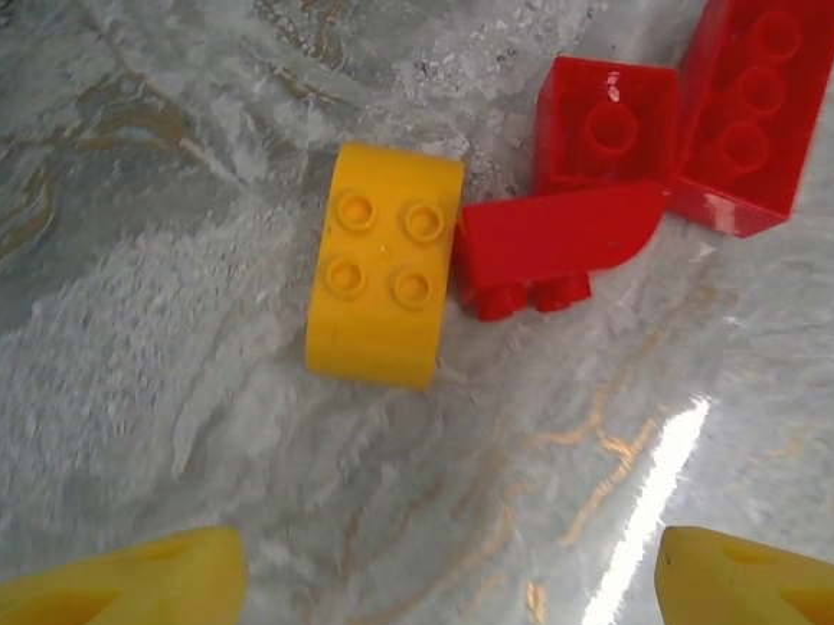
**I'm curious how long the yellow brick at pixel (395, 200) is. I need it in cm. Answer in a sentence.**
A ruler laid along the yellow brick at pixel (395, 200) would read about 5.9 centimetres.

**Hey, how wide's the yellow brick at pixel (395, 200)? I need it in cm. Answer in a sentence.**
Width-wise, the yellow brick at pixel (395, 200) comes in at 3.1 centimetres.

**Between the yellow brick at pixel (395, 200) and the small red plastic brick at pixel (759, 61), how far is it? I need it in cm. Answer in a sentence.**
A straight line from the small red plastic brick at pixel (759, 61) to the yellow brick at pixel (395, 200) would be 10.2 centimetres long.

